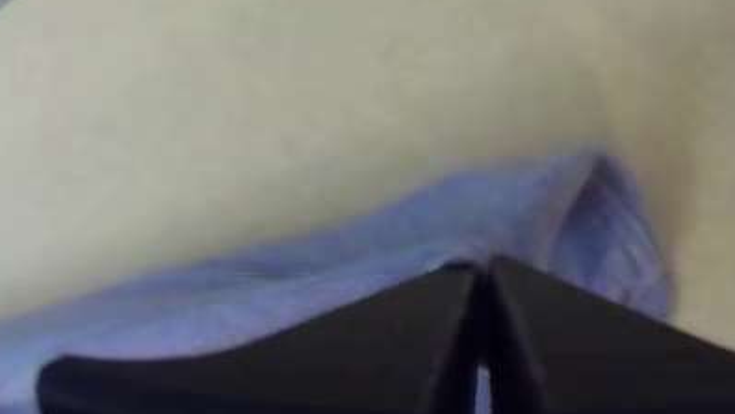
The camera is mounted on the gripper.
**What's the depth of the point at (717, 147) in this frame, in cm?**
about 18 cm

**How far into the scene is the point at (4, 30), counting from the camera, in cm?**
about 30 cm

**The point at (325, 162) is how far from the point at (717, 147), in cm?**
about 13 cm

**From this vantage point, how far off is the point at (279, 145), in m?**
about 0.23 m

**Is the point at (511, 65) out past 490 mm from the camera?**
no

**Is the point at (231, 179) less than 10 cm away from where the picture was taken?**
no

